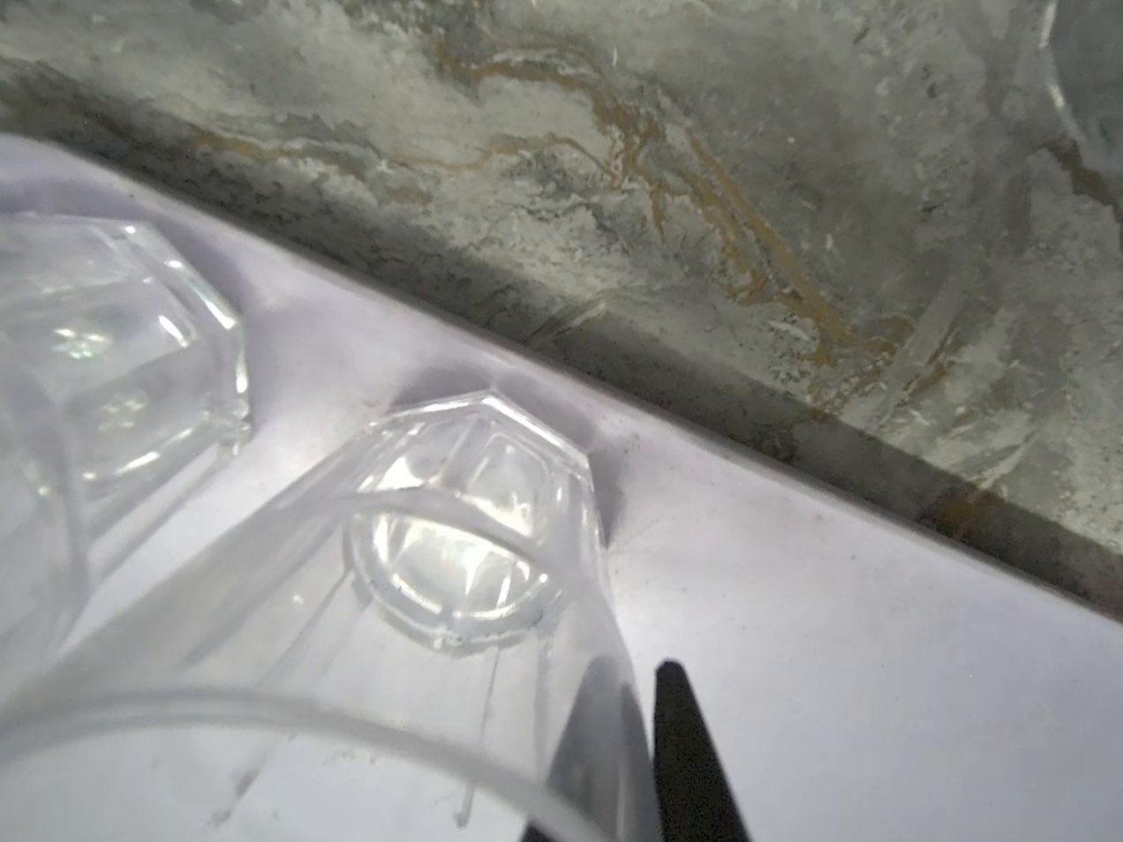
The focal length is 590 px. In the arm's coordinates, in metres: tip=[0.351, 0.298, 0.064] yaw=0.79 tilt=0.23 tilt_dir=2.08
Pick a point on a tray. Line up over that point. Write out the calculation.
Tray: at (967, 743)
Spot straight below the gripper: (630, 533)
Gap right in the picture ≈ 0.094 m
Gap up in the picture ≈ -0.063 m
Picture right, in the arm's axes = (cos(yaw), sin(yaw)) = (cos(0.79), sin(0.79)) = (0.704, 0.710)
Picture up, in the arm's axes = (-sin(yaw), cos(yaw)) = (-0.710, 0.704)
Move = gap right × picture right + gap up × picture up = 0.094 × (0.704, 0.710) + (-0.063) × (-0.710, 0.704) = (0.111, 0.022) m
Goal = tip + move = (0.351, 0.298) + (0.111, 0.022) = (0.462, 0.320) m
Length of the move = √(0.111² + 0.022²) = 0.113 m
Already lined up (within 0.02 m)? 0.113 ≥ 0.02, so no
